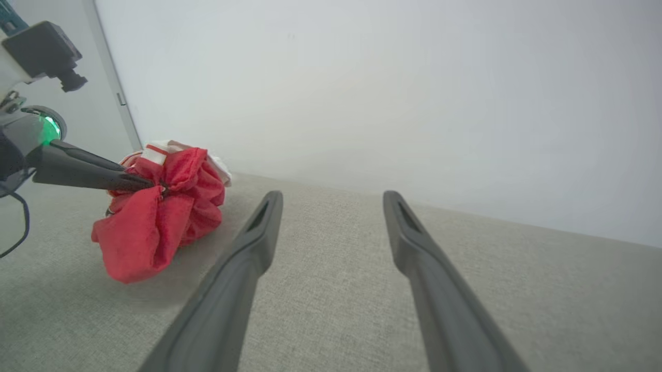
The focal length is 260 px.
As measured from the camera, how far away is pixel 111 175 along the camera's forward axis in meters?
0.230

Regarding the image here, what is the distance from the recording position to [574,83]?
0.401m

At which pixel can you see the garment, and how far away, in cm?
[160, 217], 23.1 cm

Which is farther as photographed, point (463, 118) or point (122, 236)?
point (463, 118)

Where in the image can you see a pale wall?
(362, 78)

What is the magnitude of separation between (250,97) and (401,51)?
38.3 centimetres

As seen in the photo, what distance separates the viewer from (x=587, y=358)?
6.87 inches

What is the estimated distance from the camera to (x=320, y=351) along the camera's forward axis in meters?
0.185

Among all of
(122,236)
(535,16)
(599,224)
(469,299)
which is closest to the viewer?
(469,299)

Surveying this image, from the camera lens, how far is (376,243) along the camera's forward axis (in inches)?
11.61

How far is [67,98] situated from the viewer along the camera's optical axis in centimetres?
69.2

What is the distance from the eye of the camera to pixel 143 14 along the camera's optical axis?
667 mm

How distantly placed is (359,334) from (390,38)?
19.51 inches

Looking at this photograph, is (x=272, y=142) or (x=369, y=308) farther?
(x=272, y=142)

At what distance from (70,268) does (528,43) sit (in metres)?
0.712

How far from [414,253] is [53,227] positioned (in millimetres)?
481

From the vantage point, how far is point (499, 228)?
0.337 meters

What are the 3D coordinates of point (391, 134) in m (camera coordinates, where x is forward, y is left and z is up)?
(0.548, -0.135, 0.109)

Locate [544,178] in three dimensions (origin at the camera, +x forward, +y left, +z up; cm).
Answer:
(47.3, -41.7, 1.0)
